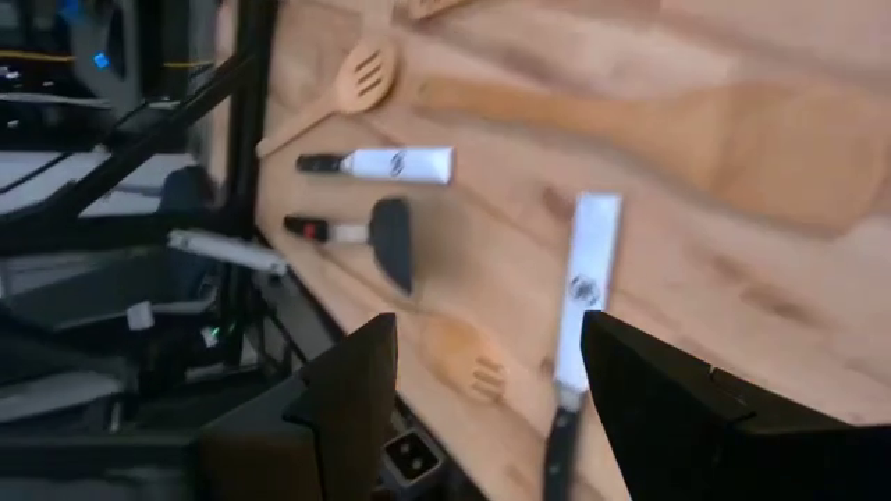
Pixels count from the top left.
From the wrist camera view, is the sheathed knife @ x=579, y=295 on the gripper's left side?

No

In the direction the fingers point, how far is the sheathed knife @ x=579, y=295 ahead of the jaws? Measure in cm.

15.9

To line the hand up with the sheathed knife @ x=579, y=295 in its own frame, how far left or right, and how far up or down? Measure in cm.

right: 6.7; down: 6.9

